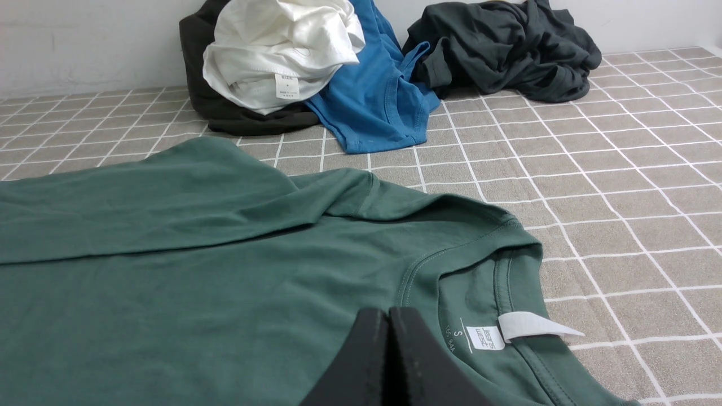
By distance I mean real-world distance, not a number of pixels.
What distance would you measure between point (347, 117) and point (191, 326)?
30.3 centimetres

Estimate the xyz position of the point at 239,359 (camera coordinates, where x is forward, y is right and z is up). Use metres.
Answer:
(0.310, -0.080, -0.089)

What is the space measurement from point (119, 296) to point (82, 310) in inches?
0.97

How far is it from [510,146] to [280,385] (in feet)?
1.101

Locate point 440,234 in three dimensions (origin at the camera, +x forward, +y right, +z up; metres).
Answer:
(0.393, 0.053, -0.017)

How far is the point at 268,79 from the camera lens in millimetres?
566

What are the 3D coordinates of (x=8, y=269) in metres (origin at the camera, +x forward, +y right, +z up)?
(0.401, -0.284, -0.045)

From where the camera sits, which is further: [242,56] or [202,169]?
[242,56]

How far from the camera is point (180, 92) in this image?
2.417 feet

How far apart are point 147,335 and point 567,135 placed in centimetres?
42.5

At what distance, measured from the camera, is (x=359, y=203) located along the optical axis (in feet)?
1.423

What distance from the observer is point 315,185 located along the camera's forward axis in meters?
0.442

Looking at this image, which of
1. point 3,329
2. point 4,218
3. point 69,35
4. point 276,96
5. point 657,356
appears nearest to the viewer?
point 657,356

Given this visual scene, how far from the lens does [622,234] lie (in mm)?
382

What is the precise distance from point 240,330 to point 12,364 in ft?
0.464

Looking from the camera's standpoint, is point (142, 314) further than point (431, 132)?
No

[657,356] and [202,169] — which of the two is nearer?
[657,356]

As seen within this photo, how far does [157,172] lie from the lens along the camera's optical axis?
1.635ft

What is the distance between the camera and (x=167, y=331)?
33.4 centimetres

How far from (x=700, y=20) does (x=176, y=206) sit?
0.713m

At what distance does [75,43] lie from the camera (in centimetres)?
73.7

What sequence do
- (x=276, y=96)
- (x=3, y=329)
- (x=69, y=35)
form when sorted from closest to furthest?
(x=3, y=329)
(x=276, y=96)
(x=69, y=35)

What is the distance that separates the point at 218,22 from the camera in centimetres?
61.1
